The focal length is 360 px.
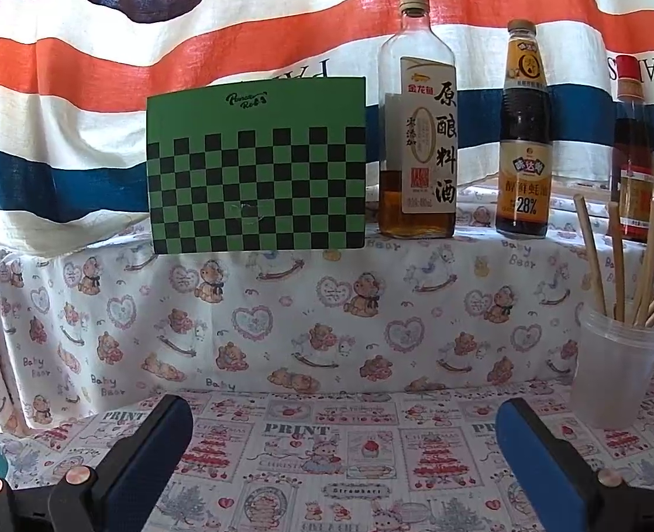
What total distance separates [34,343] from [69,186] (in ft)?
0.646

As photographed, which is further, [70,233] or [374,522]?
[70,233]

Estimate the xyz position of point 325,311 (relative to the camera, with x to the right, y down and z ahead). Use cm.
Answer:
(-0.1, 3.8, 30.5)

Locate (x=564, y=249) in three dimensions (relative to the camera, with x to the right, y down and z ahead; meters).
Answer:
(0.232, -0.021, 0.298)

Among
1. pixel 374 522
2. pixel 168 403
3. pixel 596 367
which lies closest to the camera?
pixel 168 403

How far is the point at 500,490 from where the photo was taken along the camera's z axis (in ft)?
0.625

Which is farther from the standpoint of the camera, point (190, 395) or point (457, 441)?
point (190, 395)

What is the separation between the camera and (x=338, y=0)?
32.8 centimetres

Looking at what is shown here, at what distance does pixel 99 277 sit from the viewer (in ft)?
0.988

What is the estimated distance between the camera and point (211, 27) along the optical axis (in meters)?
0.285

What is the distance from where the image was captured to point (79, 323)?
0.305m

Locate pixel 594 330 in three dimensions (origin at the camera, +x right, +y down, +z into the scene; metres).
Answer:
(0.224, 0.050, 0.237)

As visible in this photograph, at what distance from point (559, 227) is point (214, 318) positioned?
0.422 m

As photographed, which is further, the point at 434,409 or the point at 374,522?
the point at 434,409

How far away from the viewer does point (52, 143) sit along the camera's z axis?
0.898ft

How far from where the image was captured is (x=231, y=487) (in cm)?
20.7

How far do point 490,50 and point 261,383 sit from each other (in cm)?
43.5

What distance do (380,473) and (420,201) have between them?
22.4cm

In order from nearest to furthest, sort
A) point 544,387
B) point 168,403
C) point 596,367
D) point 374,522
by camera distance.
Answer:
1. point 168,403
2. point 374,522
3. point 596,367
4. point 544,387

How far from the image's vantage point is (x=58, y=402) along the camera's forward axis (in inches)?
13.10

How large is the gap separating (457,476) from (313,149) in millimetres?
260

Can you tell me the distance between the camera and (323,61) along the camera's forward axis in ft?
1.128

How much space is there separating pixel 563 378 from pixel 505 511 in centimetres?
21.4
